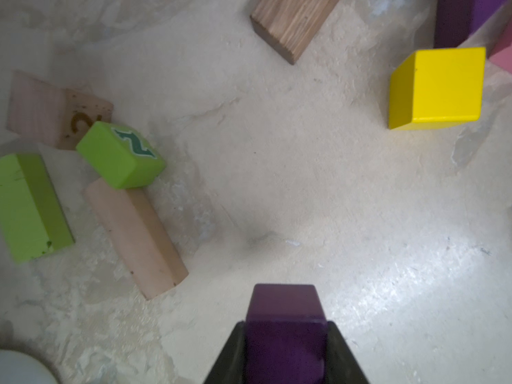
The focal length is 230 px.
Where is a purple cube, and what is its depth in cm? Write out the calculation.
Position in the image: (287, 323)
Opposite edges: (245, 340), (326, 342)
Size in pixels = sqrt((326 - 245)^2 + (342 - 340)^2) = 81 px
True size ≈ 2.8 cm
Depth = focal length * true size / size in pixels = 230 * 2.8 / 81 = 8.0 cm
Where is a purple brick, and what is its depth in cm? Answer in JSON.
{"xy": [463, 16], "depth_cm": 10.4}
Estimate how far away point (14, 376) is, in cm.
15.1
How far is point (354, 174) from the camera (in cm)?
14.0
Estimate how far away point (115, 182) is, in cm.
12.1
